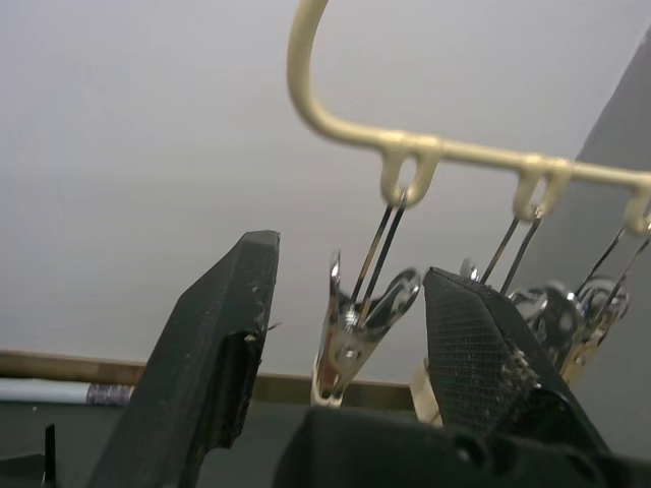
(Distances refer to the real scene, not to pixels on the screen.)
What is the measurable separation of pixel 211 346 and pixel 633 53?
2.432 feet

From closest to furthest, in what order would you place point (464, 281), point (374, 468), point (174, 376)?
point (374, 468)
point (174, 376)
point (464, 281)

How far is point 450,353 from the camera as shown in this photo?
0.276 feet

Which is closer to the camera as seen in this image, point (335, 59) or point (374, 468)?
point (374, 468)

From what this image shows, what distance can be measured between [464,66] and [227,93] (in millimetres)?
330

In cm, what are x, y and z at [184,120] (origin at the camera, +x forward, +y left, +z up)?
(55.0, 20.1, 17.1)

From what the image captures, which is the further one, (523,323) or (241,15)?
(241,15)

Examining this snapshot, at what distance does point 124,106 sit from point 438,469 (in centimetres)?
60.7

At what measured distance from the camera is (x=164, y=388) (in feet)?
0.203

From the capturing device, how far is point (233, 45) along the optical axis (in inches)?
19.88

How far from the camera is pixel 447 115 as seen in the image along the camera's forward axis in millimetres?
584

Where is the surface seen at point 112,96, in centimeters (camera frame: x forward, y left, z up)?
(52.4, 28.9, 19.6)

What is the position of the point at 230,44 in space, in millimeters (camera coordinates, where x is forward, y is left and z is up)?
(505, 126, 254)

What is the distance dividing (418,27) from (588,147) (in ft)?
1.160

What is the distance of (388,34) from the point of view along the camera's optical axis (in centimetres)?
51.9

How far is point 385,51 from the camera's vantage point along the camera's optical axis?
531mm

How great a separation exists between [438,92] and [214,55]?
311mm

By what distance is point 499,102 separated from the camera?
0.585 meters

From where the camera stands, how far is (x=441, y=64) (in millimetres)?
548

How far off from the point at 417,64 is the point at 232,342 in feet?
1.848

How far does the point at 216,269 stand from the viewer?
0.260 ft

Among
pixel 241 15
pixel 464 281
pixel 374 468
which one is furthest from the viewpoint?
pixel 241 15

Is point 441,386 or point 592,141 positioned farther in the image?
point 592,141
